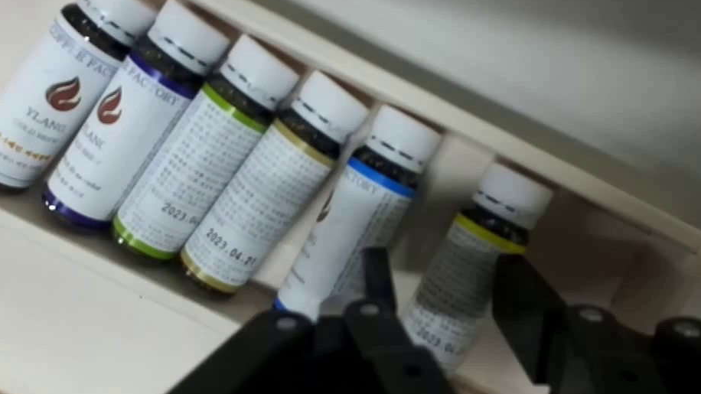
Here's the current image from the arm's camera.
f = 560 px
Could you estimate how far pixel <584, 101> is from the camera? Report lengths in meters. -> 0.18 meters
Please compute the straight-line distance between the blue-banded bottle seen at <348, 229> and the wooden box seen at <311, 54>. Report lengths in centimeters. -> 5 centimeters
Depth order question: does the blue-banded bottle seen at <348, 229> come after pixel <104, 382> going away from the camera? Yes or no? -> No
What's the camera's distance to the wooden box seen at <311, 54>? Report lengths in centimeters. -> 17 centimeters
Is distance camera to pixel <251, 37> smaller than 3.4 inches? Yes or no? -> No
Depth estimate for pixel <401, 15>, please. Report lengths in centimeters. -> 18 centimeters
